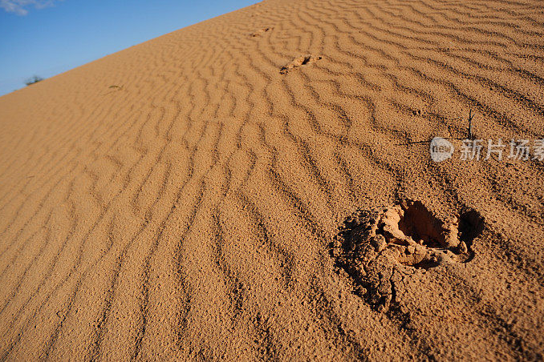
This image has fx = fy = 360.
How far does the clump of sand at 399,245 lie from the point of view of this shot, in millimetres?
770 millimetres

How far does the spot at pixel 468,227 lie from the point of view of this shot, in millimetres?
785 millimetres

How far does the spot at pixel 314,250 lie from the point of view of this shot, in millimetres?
823 millimetres

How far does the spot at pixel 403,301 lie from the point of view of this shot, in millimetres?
668 millimetres

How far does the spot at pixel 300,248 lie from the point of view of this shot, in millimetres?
837 millimetres

